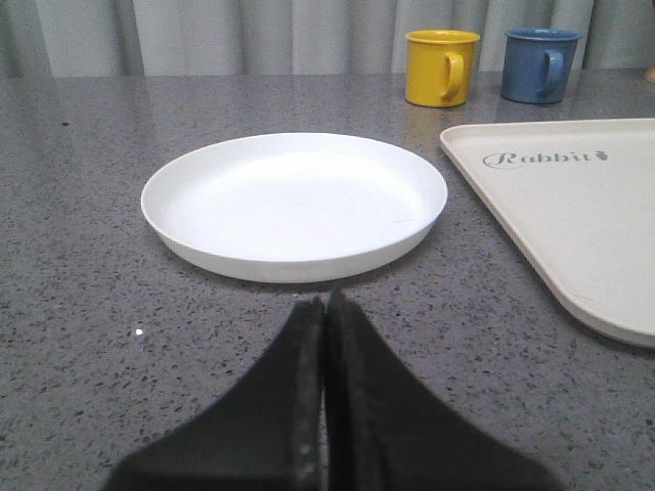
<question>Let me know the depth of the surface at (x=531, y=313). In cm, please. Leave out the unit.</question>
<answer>22.8</answer>
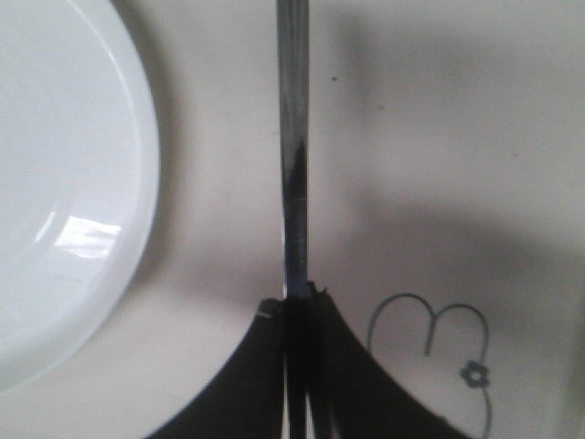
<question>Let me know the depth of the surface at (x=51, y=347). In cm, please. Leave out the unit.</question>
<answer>17.1</answer>
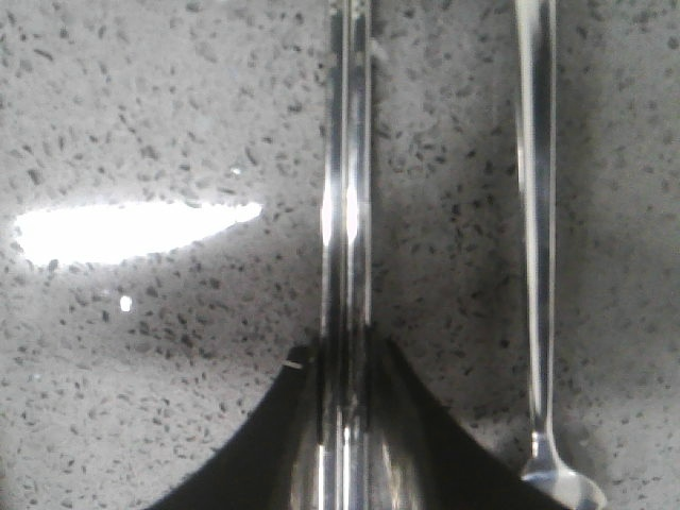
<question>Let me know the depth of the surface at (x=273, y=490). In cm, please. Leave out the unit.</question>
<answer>6.6</answer>
